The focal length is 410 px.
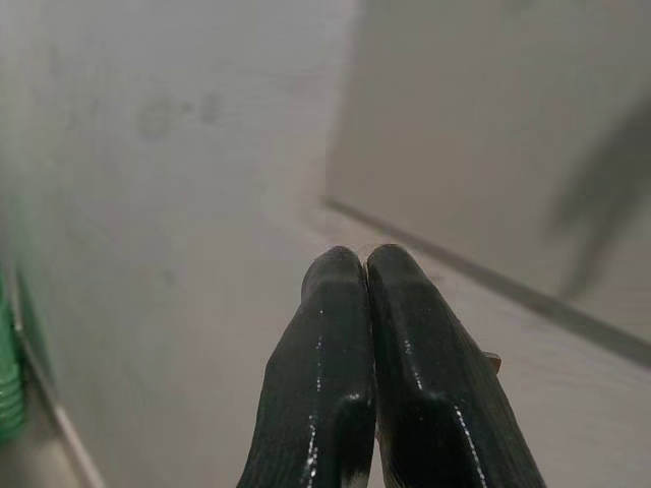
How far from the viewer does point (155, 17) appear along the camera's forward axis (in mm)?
368

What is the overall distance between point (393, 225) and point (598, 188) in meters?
0.099

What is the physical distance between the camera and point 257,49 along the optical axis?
0.283 meters

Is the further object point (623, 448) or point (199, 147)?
point (199, 147)

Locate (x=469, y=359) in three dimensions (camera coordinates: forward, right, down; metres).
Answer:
(0.064, 0.022, 0.018)

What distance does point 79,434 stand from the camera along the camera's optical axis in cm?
87.1

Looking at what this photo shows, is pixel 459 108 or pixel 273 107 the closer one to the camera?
pixel 459 108

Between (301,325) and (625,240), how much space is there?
0.152 meters

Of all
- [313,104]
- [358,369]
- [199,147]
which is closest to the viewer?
[358,369]

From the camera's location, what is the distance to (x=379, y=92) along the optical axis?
0.222 metres

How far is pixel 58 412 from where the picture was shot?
0.944 m

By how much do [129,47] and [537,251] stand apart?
418mm

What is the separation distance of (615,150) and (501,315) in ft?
0.283

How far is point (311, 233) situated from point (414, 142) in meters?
0.096

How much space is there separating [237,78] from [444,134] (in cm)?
17.2

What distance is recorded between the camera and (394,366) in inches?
2.48

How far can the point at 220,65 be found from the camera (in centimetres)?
31.4

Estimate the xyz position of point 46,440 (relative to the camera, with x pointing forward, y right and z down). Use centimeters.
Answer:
(95.1, -64.3, 45.7)

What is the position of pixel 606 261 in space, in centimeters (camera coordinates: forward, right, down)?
(16.5, 11.3, 0.8)

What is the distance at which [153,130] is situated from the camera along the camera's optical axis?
1.329ft

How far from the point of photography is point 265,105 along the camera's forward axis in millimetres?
287

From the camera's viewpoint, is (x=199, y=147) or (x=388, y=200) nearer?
(x=388, y=200)

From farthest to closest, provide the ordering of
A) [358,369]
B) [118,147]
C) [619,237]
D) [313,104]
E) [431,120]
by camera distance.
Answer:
[118,147], [313,104], [431,120], [619,237], [358,369]
